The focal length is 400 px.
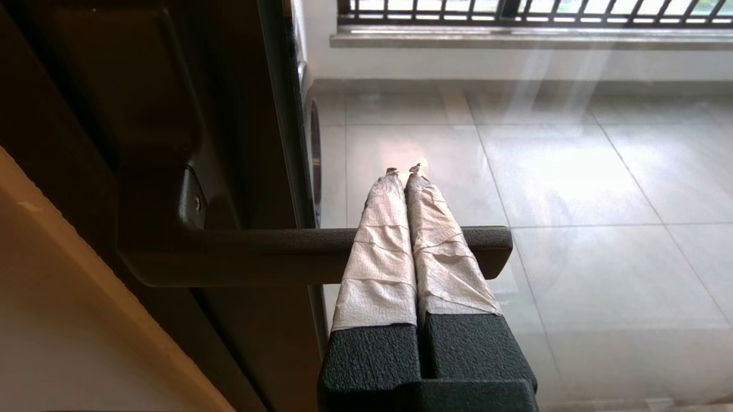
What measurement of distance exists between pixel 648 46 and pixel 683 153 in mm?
554

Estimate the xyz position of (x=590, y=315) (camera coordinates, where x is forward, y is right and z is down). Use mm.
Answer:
(1288, 725, 355)

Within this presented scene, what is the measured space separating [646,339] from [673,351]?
75mm

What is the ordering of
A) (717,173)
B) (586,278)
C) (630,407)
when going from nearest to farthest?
1. (630,407)
2. (586,278)
3. (717,173)

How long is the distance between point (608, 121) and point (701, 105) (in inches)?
22.51

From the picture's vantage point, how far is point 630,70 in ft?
6.706

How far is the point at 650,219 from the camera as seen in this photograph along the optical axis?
156.8 centimetres

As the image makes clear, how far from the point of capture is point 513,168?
5.684 ft

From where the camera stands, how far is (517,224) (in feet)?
5.012

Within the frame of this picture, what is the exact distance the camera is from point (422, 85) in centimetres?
206.7

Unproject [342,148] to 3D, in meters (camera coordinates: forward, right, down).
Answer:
(1.787, -0.104, -0.254)

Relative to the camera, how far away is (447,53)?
193.4 centimetres

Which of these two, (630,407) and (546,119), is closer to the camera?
(630,407)

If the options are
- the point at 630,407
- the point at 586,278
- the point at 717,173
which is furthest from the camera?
the point at 717,173

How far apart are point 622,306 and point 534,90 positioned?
4.003ft

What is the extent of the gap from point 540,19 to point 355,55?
0.914m

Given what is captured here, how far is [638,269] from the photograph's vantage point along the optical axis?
55.45 inches

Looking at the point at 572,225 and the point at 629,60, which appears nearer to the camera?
the point at 572,225

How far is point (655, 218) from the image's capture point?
1569mm

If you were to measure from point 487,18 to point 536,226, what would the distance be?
41.77 inches

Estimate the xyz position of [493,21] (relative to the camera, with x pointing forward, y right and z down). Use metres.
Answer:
(1.937, 0.612, -0.891)

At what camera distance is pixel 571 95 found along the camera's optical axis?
6.872 ft
